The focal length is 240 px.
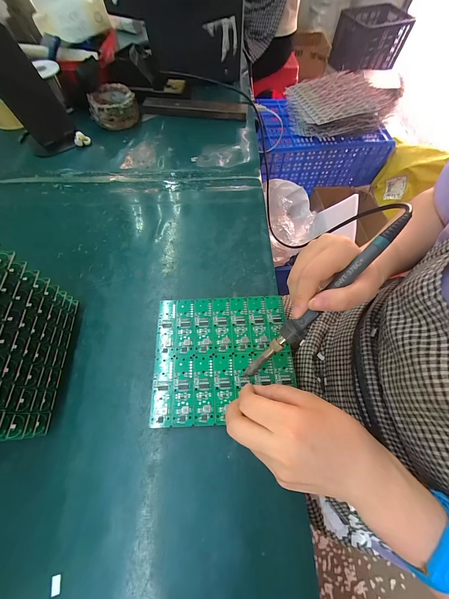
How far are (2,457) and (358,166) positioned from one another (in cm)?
137.0

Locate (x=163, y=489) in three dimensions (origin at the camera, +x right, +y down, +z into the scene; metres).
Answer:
(-0.057, 0.177, 0.219)

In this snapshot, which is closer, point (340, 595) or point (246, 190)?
point (246, 190)

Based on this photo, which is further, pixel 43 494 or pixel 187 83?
pixel 187 83

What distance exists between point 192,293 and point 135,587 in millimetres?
271

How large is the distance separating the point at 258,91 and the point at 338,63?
1.425 metres

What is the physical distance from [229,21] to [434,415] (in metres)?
0.653

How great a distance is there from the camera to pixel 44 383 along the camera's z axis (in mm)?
245

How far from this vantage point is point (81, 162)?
0.413 metres

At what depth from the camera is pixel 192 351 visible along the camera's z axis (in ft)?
0.863

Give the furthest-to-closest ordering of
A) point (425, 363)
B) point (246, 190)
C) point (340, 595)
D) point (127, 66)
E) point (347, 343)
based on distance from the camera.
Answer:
1. point (340, 595)
2. point (127, 66)
3. point (246, 190)
4. point (347, 343)
5. point (425, 363)

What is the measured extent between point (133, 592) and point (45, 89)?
673 millimetres

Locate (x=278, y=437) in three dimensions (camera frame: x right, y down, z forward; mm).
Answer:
(39, 101, 173)

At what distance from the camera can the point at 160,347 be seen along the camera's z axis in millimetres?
265

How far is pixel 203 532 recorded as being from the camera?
0.206 meters

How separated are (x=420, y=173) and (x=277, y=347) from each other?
1255 mm

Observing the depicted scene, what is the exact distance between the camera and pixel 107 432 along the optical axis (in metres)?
0.239

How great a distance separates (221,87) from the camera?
49.1cm

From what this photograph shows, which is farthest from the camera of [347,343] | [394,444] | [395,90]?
[395,90]

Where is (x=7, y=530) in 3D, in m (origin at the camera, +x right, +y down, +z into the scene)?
(-0.192, 0.204, 0.208)

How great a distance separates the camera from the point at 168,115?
0.469 meters

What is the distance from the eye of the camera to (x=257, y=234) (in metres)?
0.351

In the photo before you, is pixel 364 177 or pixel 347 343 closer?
pixel 347 343
